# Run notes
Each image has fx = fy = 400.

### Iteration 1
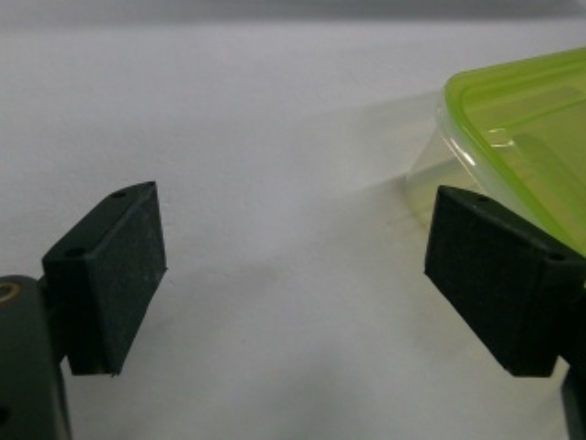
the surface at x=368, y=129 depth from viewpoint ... 19.5 cm
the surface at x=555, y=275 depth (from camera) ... 7.4 cm
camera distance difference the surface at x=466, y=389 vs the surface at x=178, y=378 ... 3.2 cm
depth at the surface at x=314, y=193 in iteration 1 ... 16.2 cm

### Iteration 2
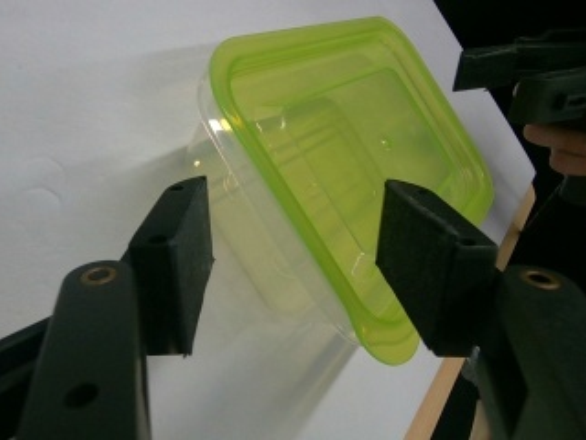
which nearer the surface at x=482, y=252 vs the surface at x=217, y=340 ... the surface at x=482, y=252
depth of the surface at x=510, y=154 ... 42.9 cm
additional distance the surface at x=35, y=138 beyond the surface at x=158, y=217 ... 3.9 cm

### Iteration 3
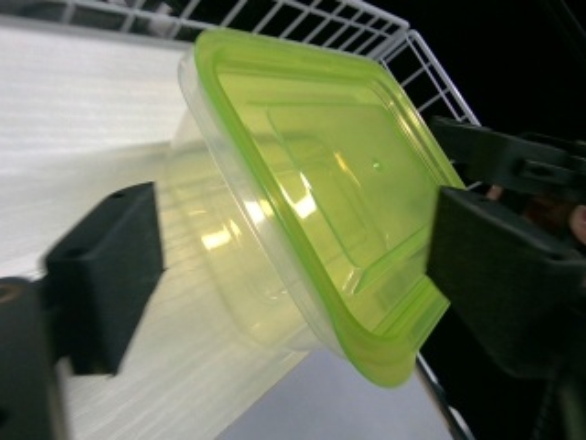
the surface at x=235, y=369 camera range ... 35.9 cm
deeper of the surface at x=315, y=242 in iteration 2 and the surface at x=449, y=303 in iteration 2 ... the surface at x=315, y=242 in iteration 2
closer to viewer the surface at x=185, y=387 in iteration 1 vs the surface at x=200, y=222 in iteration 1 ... the surface at x=185, y=387 in iteration 1
